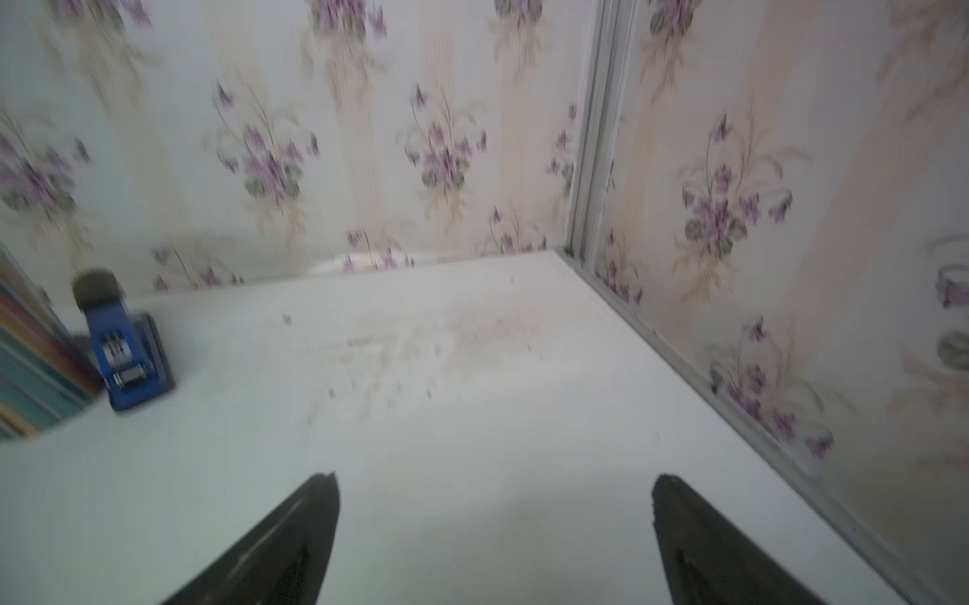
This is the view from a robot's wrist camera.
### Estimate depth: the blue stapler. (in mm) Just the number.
260

